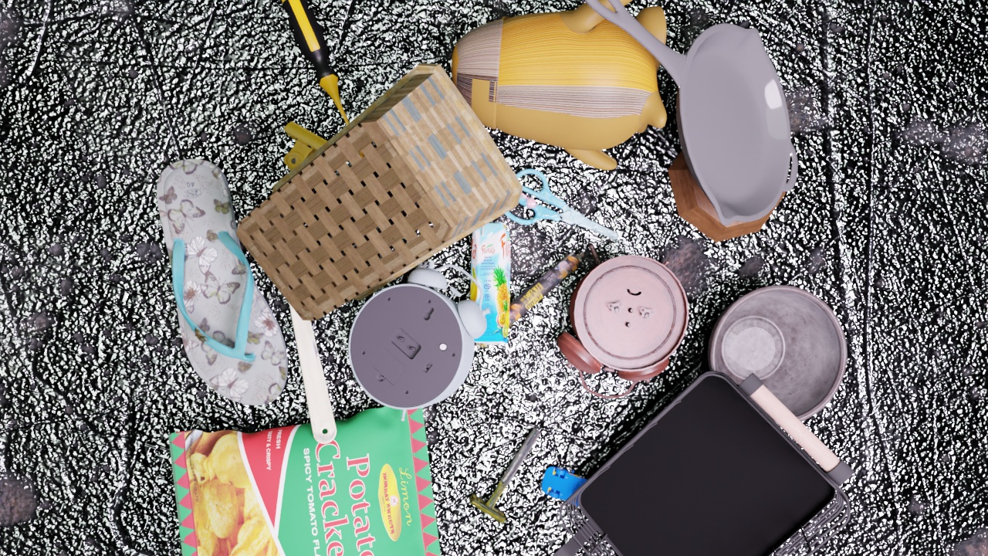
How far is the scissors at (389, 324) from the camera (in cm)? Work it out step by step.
Opposite edges: (418, 266), (418, 397)
Actual span parallel to the image plane: about 14.0 cm
Span in pixels = 397 - 266 = 131 px
Focal length: about 710 px
Distance from the camera = focal length * actual span / span in pixels = 710 * 14.0 / 131 = 75.9 cm
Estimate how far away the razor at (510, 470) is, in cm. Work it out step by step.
Opposite edges: (535, 427), (498, 522)
Actual span parallel to the image plane: about 11.0 cm
Span in pixels = sqrt((535 - 498)^2 + (522 - 427)^2) = 102 px
Distance from the camera = focal length * actual span / span in pixels = 710 * 11.0 / 102 = 76.6 cm
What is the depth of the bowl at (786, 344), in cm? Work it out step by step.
Opposite edges: (723, 313), (842, 380)
Actual span parallel to the image plane: about 14.6 cm
Span in pixels = sqrt((842 - 723)^2 + (380 - 313)^2) = 137 px
Distance from the camera = focal length * actual span / span in pixels = 710 * 14.6 / 137 = 75.7 cm
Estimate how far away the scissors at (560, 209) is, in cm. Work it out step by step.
Opposite edges: (519, 203), (617, 233)
Actual span parallel to the image plane: about 11.2 cm
Span in pixels = sqrt((617 - 519)^2 + (233 - 203)^2) = 102 px
Distance from the camera = focal length * actual span / span in pixels = 710 * 11.2 / 102 = 78.0 cm
